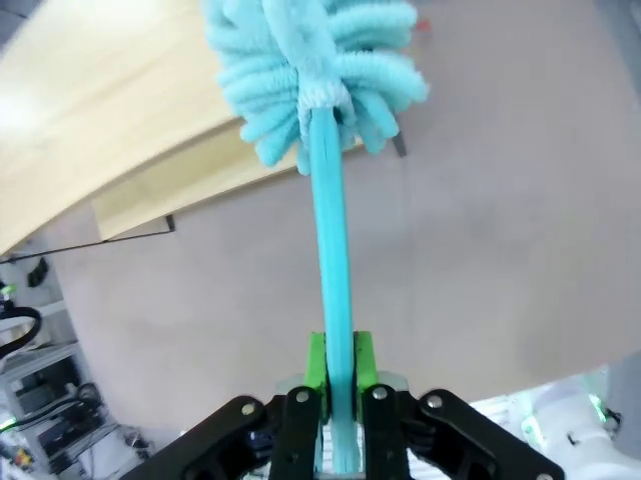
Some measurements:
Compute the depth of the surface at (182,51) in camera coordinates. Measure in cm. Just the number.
19.5

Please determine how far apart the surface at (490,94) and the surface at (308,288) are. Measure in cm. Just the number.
38.3

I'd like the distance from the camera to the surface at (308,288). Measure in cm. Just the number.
55.2

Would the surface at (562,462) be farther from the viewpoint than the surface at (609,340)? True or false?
True.

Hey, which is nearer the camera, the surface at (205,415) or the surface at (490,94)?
surface at (490,94)

